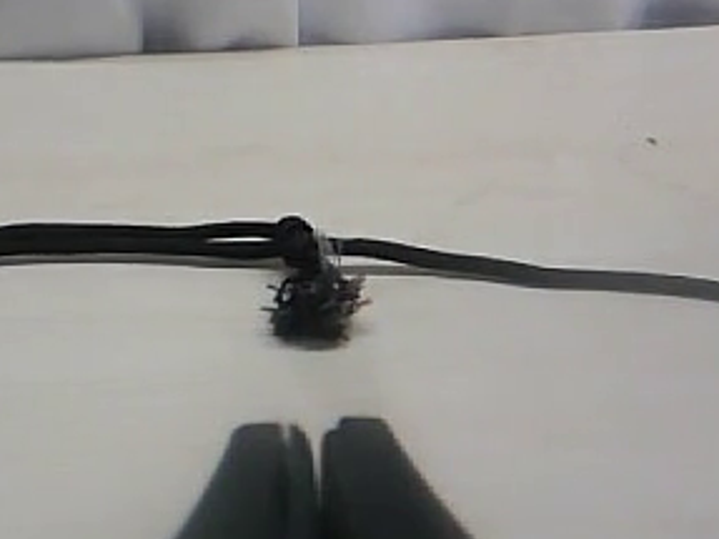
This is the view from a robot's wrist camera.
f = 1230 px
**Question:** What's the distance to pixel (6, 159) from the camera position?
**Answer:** 56.8 cm.

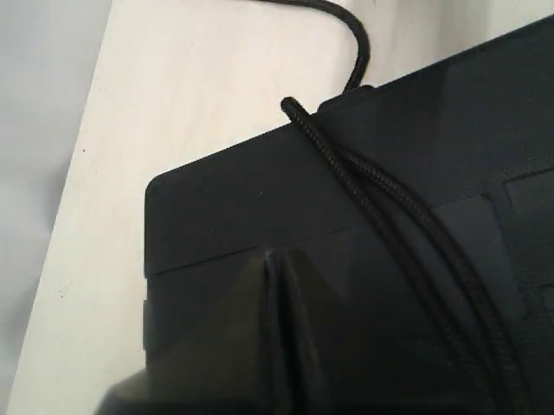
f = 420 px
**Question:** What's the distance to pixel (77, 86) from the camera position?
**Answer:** 45.3 cm.

